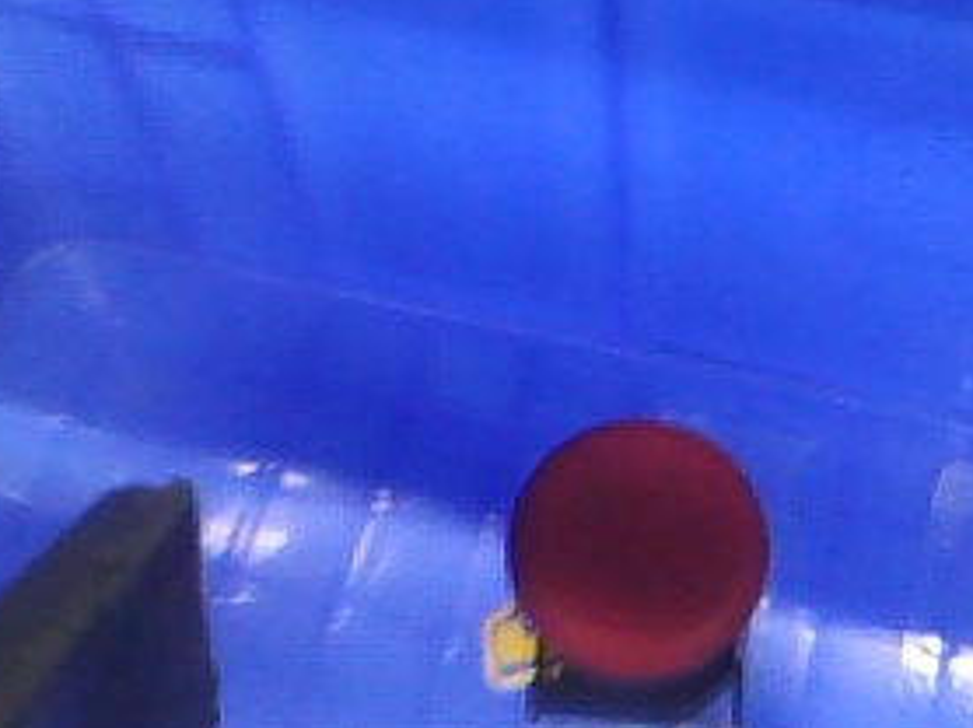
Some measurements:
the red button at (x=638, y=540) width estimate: 36 mm
